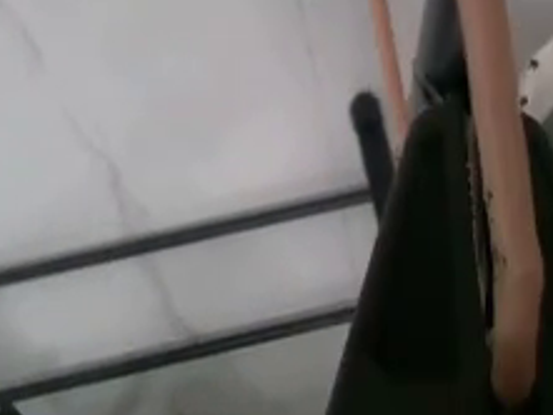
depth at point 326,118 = 110.0 cm.
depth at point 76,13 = 115.3 cm.
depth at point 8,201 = 113.4 cm.
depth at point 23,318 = 111.0 cm.
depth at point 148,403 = 107.7 cm.
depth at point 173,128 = 112.1 cm.
